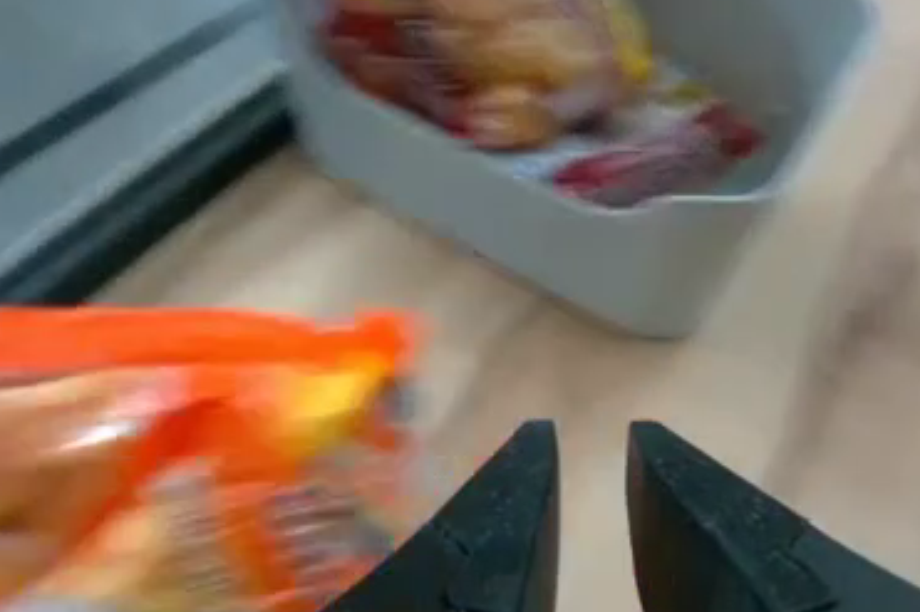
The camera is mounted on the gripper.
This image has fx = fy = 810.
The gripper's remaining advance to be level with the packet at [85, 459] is 15 millimeters.
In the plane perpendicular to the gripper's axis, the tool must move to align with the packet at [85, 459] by 79 millimeters left and 10 millimeters down.
